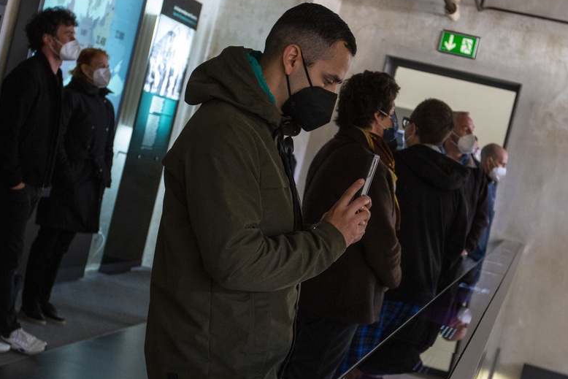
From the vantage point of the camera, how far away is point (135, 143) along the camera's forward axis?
6638 millimetres

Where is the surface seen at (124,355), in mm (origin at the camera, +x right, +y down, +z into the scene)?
(-951, 988, 4624)

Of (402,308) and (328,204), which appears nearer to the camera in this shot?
(328,204)

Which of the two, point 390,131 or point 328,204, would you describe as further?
point 390,131

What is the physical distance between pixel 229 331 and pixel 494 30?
7.51 m

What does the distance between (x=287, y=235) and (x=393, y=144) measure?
9.57ft

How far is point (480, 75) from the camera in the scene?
8.53 m

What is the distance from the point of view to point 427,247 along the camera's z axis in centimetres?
413

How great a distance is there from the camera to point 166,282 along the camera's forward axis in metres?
1.69

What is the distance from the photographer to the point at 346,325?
310 cm

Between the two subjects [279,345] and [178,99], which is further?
[178,99]

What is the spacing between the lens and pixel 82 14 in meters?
5.58

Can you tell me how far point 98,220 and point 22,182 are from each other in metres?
1.02

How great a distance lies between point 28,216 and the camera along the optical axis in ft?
13.7

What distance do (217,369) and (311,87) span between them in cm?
67

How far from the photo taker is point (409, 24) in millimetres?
8649

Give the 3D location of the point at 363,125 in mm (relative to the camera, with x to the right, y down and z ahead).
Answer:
(335, -266, 3234)

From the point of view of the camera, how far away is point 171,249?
170 cm

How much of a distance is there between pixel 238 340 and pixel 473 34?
7.47 metres

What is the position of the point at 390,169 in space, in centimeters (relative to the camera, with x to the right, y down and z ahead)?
(48, -9, 344)

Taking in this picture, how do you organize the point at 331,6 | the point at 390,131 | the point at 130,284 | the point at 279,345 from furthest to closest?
the point at 331,6 → the point at 130,284 → the point at 390,131 → the point at 279,345

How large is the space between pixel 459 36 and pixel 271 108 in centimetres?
723

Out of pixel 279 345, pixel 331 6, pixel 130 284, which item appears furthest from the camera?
pixel 331 6
